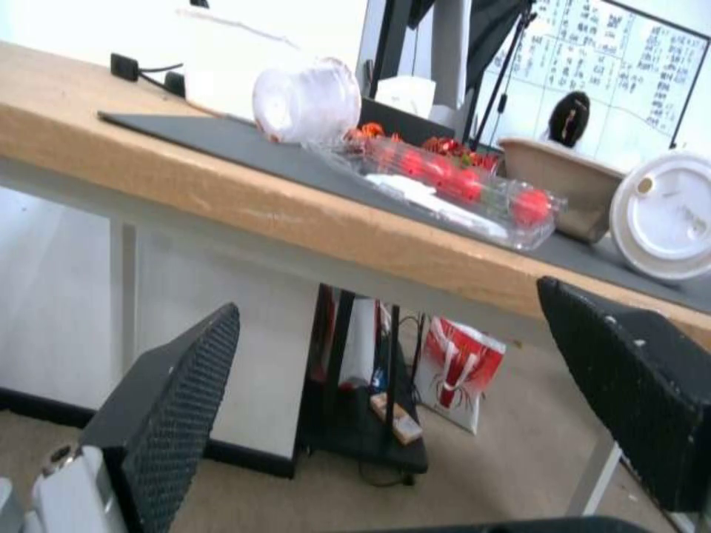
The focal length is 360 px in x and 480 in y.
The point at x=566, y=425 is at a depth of 168 centimetres.
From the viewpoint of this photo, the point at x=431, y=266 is 20 centimetres away.
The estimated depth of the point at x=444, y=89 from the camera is 134 centimetres.
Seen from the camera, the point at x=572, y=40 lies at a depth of 238 centimetres.
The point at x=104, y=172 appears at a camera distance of 18 centimetres.
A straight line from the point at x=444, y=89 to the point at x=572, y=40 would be 166 centimetres long.
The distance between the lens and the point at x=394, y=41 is 90 centimetres.
